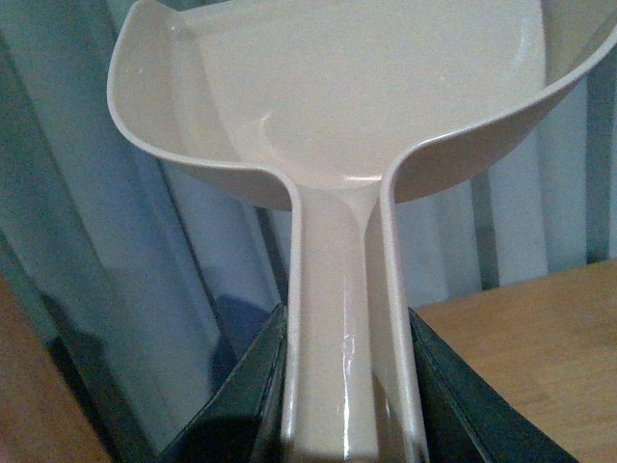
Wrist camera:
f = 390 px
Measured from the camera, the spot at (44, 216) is 603 millimeters away.
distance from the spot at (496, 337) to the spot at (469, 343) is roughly 39 millimeters
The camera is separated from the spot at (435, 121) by 176 millimeters.
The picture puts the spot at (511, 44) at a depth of 176 millimeters.
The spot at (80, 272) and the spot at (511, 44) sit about 673 millimeters from each other.
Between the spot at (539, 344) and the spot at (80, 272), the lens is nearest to the spot at (539, 344).
